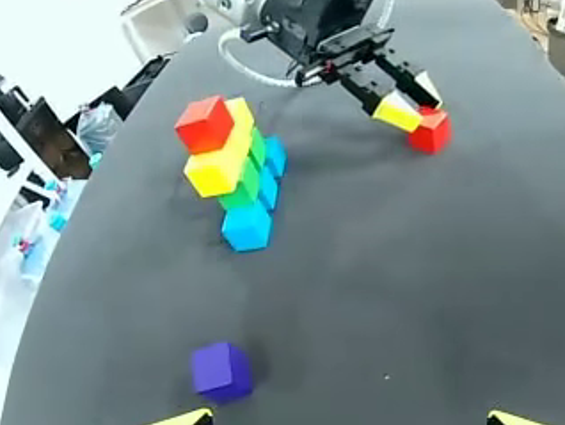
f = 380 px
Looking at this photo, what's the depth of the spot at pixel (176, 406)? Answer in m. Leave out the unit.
0.251
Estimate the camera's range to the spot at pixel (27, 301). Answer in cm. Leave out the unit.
129.0
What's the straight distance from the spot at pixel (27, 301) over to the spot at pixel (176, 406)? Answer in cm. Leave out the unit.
146.0
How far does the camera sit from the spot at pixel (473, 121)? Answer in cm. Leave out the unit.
33.9
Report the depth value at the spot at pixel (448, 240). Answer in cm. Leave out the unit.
26.2
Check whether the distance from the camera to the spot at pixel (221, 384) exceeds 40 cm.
no
